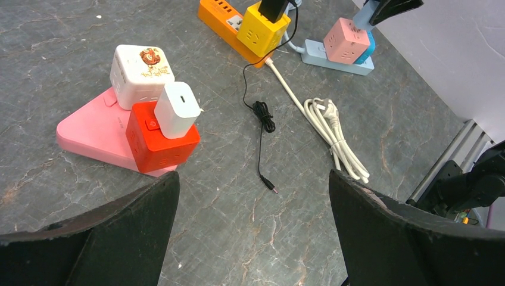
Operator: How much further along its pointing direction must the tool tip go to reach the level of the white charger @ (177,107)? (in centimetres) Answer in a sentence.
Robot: In the gripper's forward direction, the gap from the tips to the white charger @ (177,107) measures 10.1 centimetres.
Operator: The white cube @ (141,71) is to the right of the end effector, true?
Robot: no
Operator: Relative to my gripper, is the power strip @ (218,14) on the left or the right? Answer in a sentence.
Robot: Aligning the TCP with the power strip @ (218,14) requires a shift to the left.
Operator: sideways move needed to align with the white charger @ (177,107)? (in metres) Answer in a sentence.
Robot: Measured sideways from the fingers, the position of the white charger @ (177,107) is 0.072 metres left.
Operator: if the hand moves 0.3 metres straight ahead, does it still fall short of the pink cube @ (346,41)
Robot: yes
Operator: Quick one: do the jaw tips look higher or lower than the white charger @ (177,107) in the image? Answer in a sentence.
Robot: The jaw tips are lower in the image.
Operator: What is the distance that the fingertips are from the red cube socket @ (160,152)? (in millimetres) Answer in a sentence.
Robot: From the fingertips, the distance to the red cube socket @ (160,152) comes to 151 millimetres.
